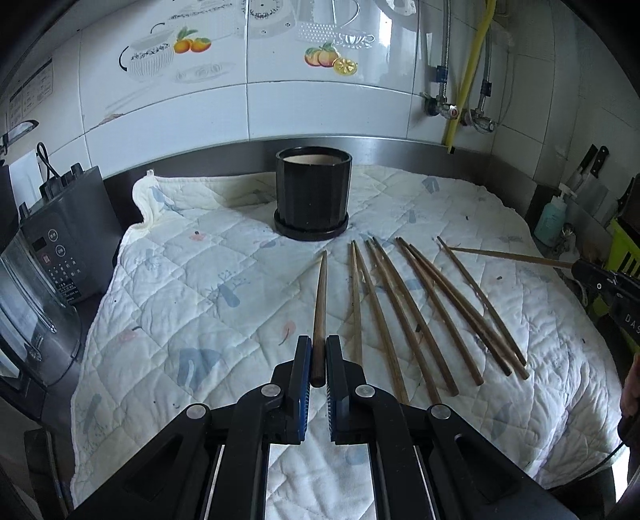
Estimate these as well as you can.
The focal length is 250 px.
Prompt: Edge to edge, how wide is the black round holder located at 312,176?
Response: 9.7 centimetres

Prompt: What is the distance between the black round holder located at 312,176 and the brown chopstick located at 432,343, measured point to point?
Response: 22.9 centimetres

